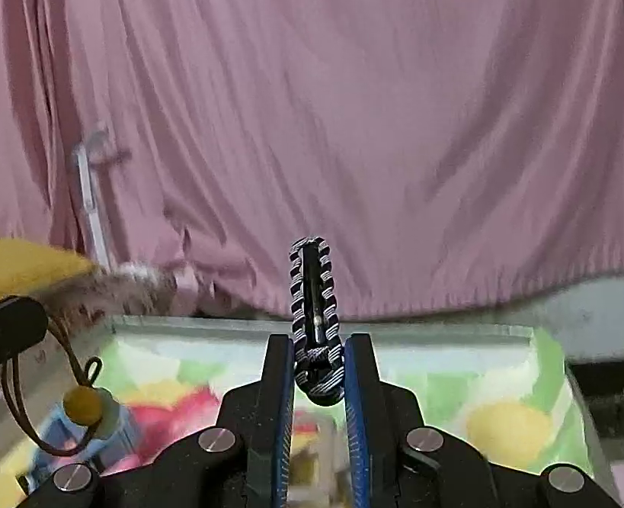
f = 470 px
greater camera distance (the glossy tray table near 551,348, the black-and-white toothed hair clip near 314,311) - the glossy tray table
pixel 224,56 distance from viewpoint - 109.2 cm
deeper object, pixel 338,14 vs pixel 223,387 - pixel 338,14
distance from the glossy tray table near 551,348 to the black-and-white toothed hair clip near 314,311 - 21.0 cm
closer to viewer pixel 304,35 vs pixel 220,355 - pixel 220,355
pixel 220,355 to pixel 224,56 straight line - 94.6 cm
